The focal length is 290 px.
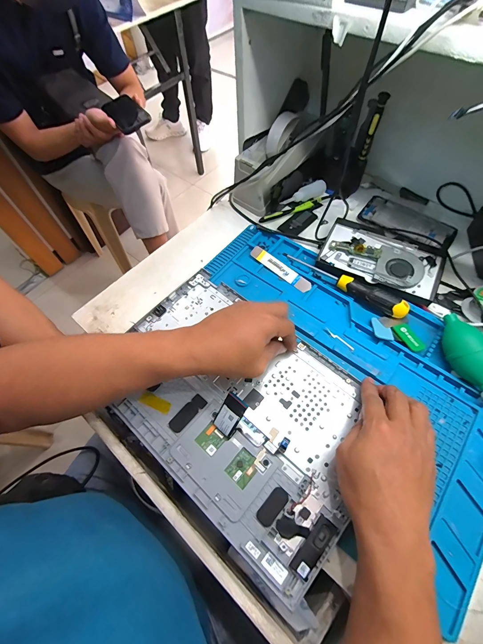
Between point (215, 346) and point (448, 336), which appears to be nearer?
point (215, 346)

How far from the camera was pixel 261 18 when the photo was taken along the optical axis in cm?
40.3

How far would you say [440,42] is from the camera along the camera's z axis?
0.280m

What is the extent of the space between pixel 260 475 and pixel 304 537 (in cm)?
7.3

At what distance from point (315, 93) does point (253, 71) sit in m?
0.177

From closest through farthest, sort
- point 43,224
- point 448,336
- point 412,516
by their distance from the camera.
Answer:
1. point 412,516
2. point 448,336
3. point 43,224

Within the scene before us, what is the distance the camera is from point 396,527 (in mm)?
248

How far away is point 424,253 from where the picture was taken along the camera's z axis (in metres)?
0.470

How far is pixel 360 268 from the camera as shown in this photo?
0.467m

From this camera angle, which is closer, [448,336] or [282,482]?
[282,482]

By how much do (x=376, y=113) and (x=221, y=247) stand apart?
32.1 cm

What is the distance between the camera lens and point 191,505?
1.443ft

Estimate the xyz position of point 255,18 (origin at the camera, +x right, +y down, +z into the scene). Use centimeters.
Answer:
(2.0, -41.2, 39.6)

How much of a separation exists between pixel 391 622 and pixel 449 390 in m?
0.262

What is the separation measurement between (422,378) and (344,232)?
262 mm

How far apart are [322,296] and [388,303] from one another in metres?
0.094

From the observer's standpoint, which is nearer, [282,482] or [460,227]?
[282,482]

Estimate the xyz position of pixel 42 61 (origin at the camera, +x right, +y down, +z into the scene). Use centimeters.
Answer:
(-54.8, -71.5, 80.2)

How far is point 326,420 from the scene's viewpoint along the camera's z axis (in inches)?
14.40

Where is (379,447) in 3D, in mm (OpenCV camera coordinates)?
(130, 119, 276)

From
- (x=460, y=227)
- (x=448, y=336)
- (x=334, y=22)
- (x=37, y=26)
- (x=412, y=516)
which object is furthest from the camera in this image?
(x=37, y=26)

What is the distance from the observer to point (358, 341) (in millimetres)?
414

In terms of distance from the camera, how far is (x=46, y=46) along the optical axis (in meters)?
0.759
